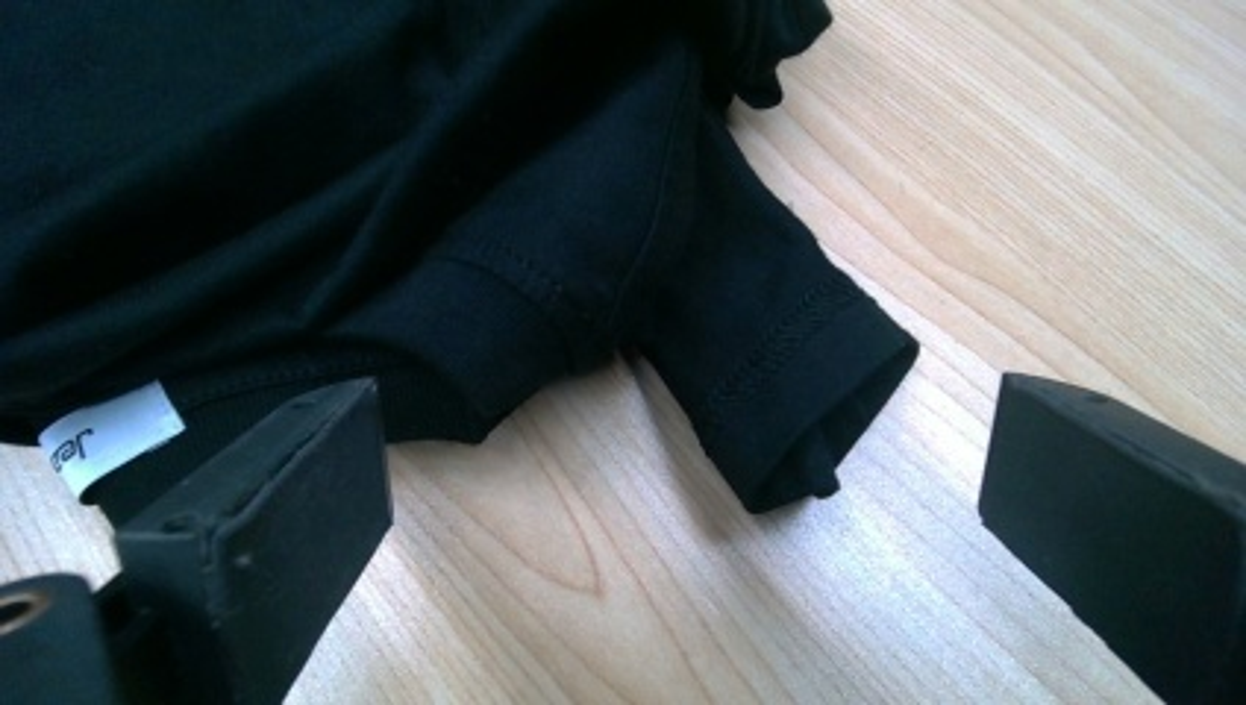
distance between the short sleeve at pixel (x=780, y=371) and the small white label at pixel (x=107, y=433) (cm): 12
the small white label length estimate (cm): 2
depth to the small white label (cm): 11
